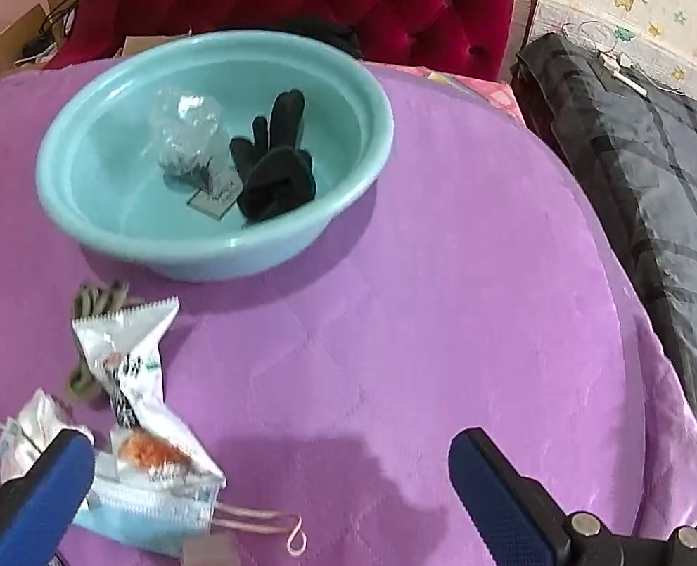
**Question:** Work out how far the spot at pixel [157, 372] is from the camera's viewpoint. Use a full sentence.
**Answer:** From the viewpoint of this photo, the spot at pixel [157, 372] is 0.250 m away.

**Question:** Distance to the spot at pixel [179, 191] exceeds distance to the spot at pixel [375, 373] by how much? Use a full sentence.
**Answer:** Compared with the spot at pixel [375, 373], the spot at pixel [179, 191] is farther from the lens by 0.070 m.

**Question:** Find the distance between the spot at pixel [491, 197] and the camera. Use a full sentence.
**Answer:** Measured from the camera, the spot at pixel [491, 197] is 0.382 m away.

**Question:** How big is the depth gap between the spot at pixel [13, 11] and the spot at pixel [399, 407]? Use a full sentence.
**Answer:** Subtracting the depth of the spot at pixel [399, 407] from that of the spot at pixel [13, 11] gives 0.710 m.

